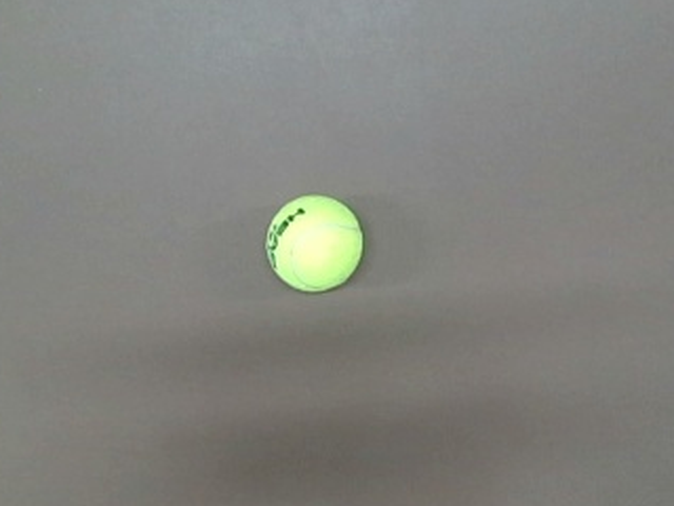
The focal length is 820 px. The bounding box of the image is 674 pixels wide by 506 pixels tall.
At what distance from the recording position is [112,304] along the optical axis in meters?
0.595

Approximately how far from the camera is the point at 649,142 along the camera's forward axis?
572 millimetres

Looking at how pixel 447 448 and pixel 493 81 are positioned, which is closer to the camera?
pixel 493 81

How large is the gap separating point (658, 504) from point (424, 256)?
10.60 inches

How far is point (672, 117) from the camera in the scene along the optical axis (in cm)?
56.9

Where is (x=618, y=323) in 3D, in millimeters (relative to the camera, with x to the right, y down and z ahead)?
(207, 52, 594)

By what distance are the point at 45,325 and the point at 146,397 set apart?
90 mm

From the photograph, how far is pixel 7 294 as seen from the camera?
0.594m

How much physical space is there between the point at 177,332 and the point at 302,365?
0.310 ft

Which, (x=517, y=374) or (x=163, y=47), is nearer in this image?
(x=163, y=47)

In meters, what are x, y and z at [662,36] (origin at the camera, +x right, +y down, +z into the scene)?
(0.222, -0.146, 0.560)

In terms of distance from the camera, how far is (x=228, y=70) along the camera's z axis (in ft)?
1.862

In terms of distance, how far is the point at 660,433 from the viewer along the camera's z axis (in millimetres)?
608

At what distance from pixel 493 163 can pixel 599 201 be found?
0.080 meters

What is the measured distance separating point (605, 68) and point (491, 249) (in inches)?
5.74

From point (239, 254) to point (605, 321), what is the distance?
27.2cm

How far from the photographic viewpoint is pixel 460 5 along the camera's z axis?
559mm

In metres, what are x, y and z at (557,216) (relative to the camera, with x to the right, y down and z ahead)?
(0.157, -0.026, 0.582)

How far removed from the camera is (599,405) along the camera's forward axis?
0.605 metres

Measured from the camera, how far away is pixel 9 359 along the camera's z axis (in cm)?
60.3

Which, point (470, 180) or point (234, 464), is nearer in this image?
point (470, 180)
